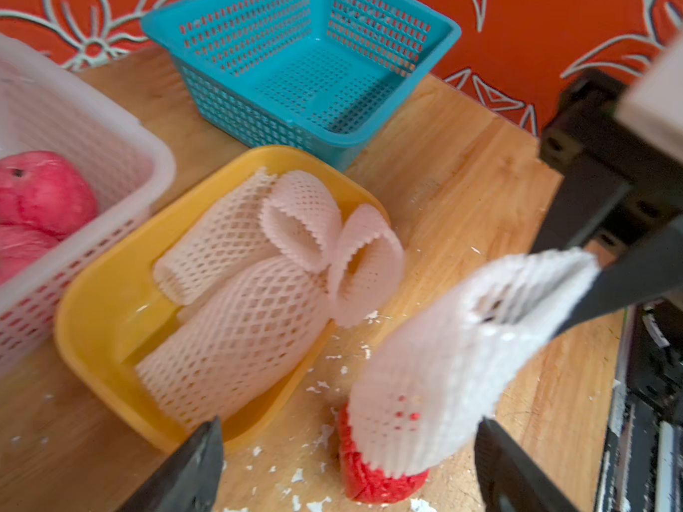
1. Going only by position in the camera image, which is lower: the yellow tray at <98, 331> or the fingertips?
In the camera image, the fingertips appear lower than the yellow tray at <98, 331>.
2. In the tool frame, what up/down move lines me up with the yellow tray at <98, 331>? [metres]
The gripper should go 0.074 metres down.
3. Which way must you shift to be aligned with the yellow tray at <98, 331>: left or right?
That's left.
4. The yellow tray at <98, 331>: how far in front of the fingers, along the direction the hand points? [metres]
0.130 metres or so.
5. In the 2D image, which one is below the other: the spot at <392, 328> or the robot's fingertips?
The robot's fingertips appear below the spot at <392, 328> in the 2D image.
